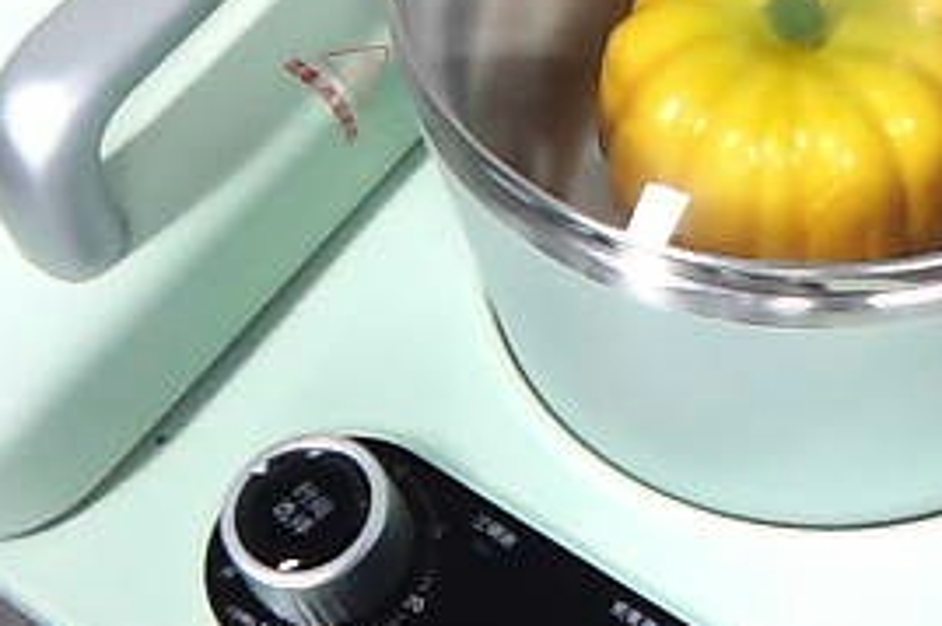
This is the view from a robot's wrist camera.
Suppose the pumpkin gets towed away from the knob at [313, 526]. Which side of the pumpkin is at the back, right or left? Answer in JSON. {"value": "left"}
Suppose the image is cut down the middle and the two halves trade places. Would the pumpkin then sit in the left-hand half? Answer in JSON. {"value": "yes"}
